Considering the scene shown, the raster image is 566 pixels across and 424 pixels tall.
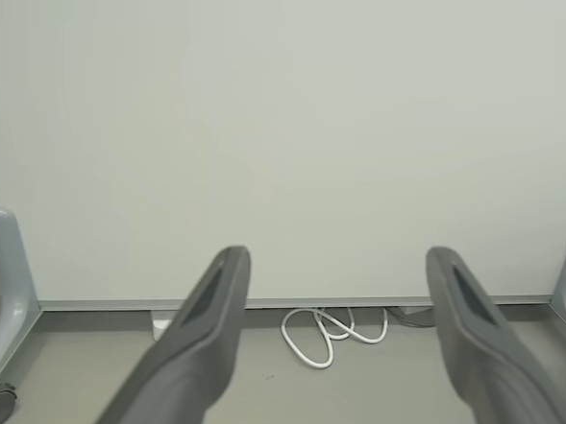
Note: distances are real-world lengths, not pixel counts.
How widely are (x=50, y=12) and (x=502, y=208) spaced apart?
70.2 cm

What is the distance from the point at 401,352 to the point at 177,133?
0.516 meters

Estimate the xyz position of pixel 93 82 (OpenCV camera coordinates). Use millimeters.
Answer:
(-243, -170, 655)

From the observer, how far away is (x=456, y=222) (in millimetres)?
756

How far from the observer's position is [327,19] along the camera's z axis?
24.37 inches

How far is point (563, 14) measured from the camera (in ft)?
2.008

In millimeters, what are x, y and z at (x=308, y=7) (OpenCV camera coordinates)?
(35, -265, 612)

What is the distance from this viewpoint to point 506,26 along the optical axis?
62.0cm

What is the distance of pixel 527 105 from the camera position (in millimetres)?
668

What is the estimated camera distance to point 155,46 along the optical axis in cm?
63.5

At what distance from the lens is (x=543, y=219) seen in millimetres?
756

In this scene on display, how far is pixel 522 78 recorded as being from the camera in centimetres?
65.0

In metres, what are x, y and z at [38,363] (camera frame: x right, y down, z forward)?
(-0.381, 0.240, 0.786)

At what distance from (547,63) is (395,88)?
229 millimetres

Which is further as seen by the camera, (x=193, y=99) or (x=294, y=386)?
(x=294, y=386)

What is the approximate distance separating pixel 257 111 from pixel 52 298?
17.97 inches

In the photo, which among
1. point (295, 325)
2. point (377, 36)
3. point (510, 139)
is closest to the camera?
point (377, 36)

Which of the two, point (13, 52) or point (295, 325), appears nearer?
point (13, 52)

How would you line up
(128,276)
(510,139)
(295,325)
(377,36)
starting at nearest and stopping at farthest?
1. (377,36)
2. (510,139)
3. (128,276)
4. (295,325)

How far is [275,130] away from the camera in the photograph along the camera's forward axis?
68.5 cm

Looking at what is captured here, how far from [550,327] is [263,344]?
0.563 meters

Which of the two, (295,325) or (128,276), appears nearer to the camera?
(128,276)

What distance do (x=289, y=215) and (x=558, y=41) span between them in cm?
47.4
